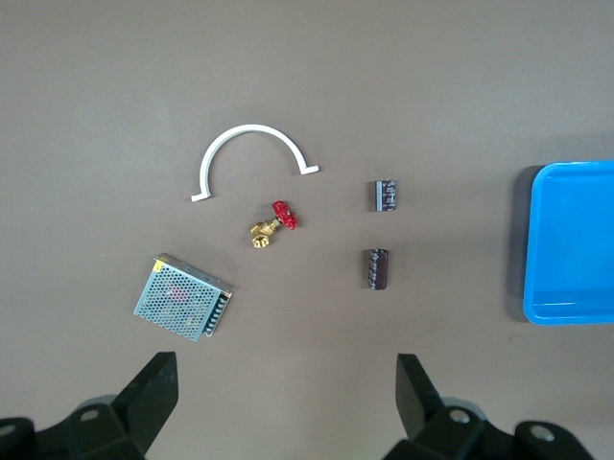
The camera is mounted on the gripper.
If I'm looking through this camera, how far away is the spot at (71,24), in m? 0.542 m
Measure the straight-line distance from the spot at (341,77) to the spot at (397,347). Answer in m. 0.454 m
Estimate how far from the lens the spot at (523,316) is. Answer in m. 0.636 m
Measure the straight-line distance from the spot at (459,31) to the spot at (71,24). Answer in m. 0.575 m
